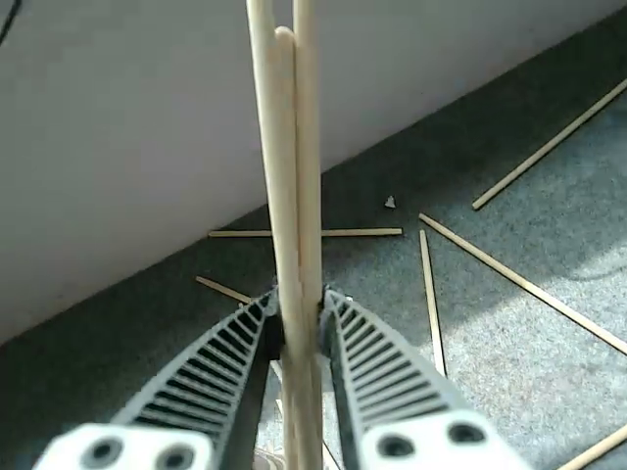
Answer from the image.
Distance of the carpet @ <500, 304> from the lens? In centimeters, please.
33.6 cm

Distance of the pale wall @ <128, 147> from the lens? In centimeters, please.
34.9 cm

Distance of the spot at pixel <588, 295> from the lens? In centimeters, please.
32.1 cm

